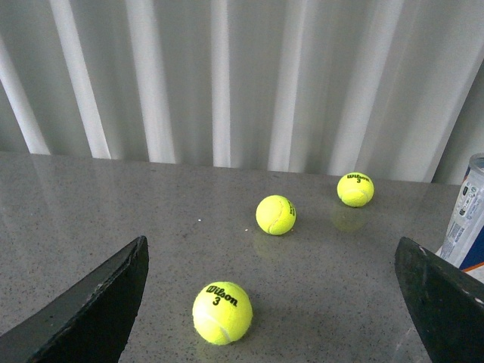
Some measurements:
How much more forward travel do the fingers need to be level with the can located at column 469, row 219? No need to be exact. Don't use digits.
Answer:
Seven inches
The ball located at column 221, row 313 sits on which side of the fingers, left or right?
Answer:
Left
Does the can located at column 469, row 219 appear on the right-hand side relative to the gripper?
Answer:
Yes
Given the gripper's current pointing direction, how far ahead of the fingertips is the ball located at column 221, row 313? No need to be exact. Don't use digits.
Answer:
Five inches
